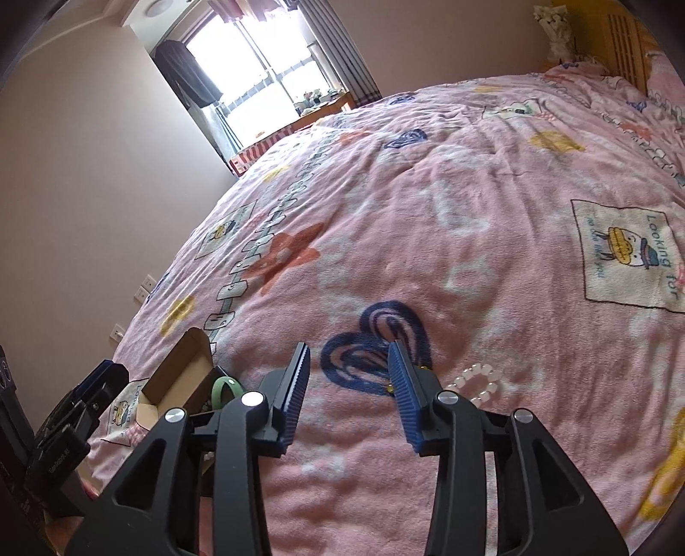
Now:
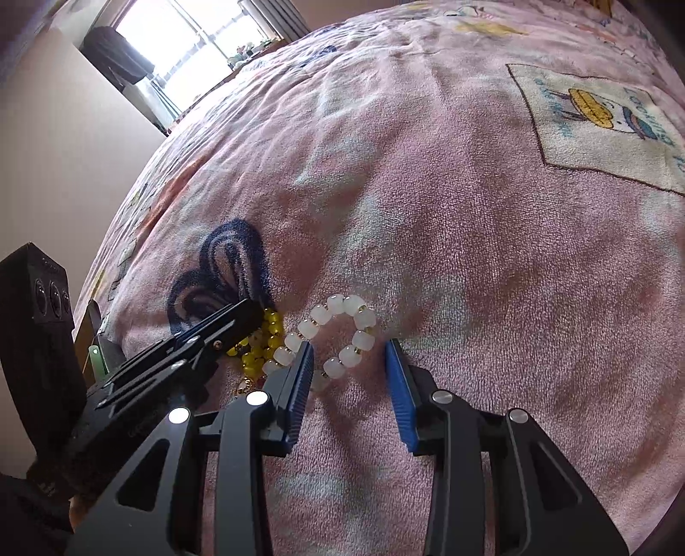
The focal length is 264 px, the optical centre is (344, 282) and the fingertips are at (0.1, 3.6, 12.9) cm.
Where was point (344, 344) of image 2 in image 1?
[480, 390]
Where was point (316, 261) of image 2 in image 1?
[462, 343]
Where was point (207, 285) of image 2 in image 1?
[368, 344]
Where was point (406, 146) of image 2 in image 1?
[516, 278]
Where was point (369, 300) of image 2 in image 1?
[493, 367]
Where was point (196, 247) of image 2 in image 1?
[354, 315]
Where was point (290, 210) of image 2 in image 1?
[444, 307]
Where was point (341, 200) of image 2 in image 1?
[478, 307]
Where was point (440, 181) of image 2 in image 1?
[535, 307]
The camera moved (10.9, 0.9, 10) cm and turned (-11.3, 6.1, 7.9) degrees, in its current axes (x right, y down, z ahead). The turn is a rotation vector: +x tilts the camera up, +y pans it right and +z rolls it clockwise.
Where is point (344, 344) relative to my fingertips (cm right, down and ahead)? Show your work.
In image 1: (480, 390)
Lens distortion: too large to triangulate
Estimated depth ≈ 12.0 cm
Right of the camera = (x - centre x) * depth / focal length = (344 - 344) * 12.0 / 264 = 0.0 cm
Down from the camera = (y - centre y) * depth / focal length = (344 - 282) * 12.0 / 264 = 2.8 cm
From the fingertips = (right, down, depth) - fingertips = (0.0, 2.8, 12.0) - (0.1, 3.6, 12.9) = (-0.1, -0.8, -0.9) cm
Between the fingers? yes
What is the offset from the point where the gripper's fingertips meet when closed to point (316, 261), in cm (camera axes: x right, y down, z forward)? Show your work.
In image 1: (462, 343)
Lens distortion: too large to triangulate
Estimated depth ≈ 14.4 cm
Right of the camera = (x - centre x) * depth / focal length = (316 - 344) * 14.4 / 264 = -1.5 cm
Down from the camera = (y - centre y) * depth / focal length = (261 - 282) * 14.4 / 264 = -1.1 cm
From the fingertips = (right, down, depth) - fingertips = (-1.5, -1.1, 14.4) - (0.1, 3.6, 12.9) = (-1.6, -4.7, 1.5) cm
Between the fingers? no
